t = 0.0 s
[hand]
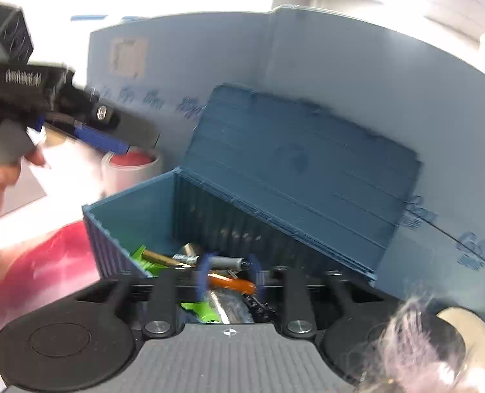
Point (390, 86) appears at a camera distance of 14.4 centimeters.
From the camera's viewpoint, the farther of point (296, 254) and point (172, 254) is point (172, 254).
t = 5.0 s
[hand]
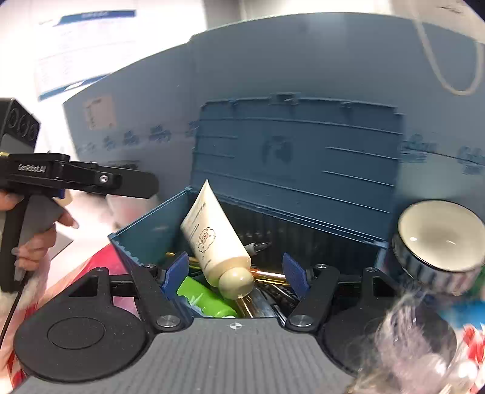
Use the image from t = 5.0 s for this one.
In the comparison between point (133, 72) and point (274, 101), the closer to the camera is point (274, 101).
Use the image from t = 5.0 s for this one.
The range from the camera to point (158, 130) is 36.2 centimeters.
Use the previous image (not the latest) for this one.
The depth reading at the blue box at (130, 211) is 20.3 centimeters.
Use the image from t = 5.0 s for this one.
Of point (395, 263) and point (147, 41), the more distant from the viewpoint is point (147, 41).
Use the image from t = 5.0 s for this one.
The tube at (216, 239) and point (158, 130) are 26.4 centimeters apart.
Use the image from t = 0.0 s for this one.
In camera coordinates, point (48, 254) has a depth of 20.7 centimeters.
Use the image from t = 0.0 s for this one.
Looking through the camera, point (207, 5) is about 188.0 centimeters away.
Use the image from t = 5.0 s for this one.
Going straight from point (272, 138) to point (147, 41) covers 262.2 centimeters.
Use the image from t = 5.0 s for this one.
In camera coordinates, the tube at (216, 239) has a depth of 17.9 centimeters.
